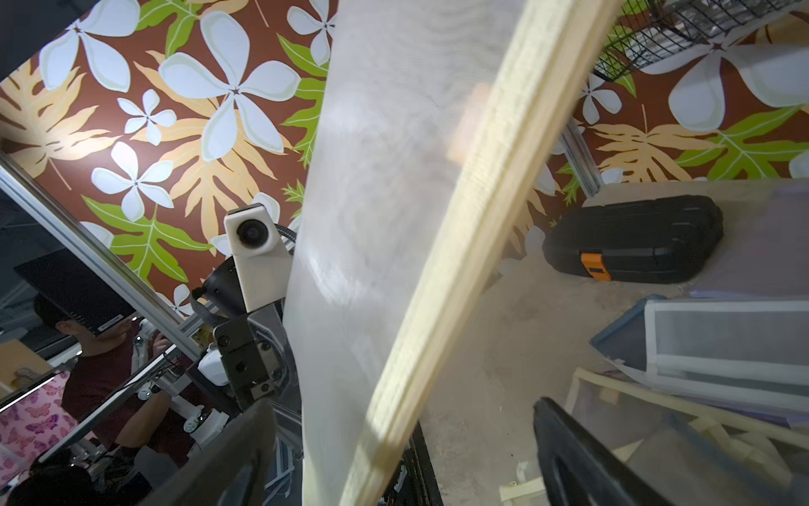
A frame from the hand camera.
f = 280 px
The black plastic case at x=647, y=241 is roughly 14.3 centimeters across.
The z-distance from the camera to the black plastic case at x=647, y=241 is 43.0 centimeters.
